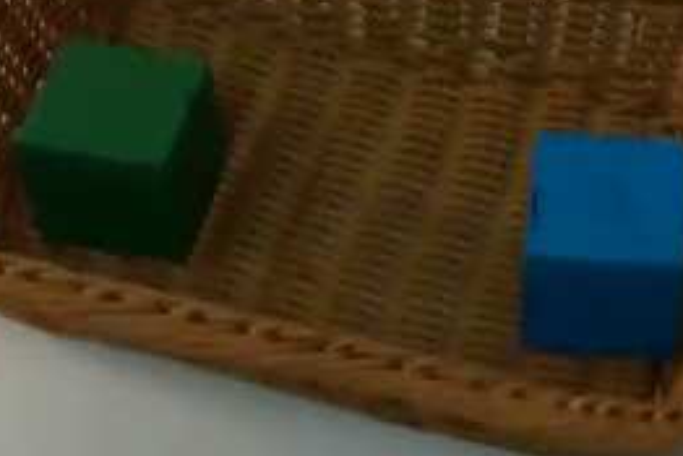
In the camera image, which way should you not move to go from the green cube near <118, 144> toward the blue cube near <606, 248>, left or right? left
From the camera's view, is the claim 'the blue cube near <606, 248> is not left of the green cube near <118, 144>' mistaken? no
Treating the picture as a map oriented with south at the top, which is further south: the green cube near <118, 144> or the blue cube near <606, 248>? the green cube
